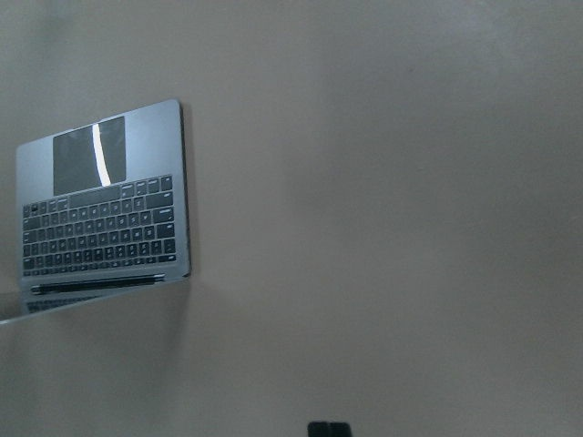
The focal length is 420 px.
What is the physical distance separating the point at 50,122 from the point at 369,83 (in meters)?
0.467

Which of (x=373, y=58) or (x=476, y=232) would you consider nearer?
(x=476, y=232)

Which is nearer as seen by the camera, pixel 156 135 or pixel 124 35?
pixel 156 135

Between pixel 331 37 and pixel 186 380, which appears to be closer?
pixel 331 37

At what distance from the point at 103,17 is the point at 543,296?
2.033 ft

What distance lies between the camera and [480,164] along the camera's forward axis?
0.360 m

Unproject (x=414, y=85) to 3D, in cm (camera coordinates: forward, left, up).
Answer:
(39.0, -11.2, 12.2)

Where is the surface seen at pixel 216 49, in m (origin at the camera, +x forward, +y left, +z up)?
(0.490, 0.089, 0.195)

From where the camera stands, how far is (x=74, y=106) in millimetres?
587

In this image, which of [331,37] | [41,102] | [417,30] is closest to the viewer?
[417,30]

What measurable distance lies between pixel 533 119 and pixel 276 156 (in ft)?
0.779

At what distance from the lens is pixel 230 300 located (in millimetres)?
453

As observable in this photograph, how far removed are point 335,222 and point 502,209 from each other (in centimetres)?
14.6

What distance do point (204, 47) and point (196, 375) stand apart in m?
0.377

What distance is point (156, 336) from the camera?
0.493 metres

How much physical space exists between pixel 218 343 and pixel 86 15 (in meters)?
0.492

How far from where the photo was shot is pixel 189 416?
465mm

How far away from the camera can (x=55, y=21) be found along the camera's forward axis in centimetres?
62.2

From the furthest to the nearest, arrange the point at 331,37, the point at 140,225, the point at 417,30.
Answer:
the point at 140,225 → the point at 331,37 → the point at 417,30

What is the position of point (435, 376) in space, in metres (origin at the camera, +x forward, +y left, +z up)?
(0.361, -0.123, -0.137)

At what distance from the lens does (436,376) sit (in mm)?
361

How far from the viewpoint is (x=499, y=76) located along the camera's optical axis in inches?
14.17

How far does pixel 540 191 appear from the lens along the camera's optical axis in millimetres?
339
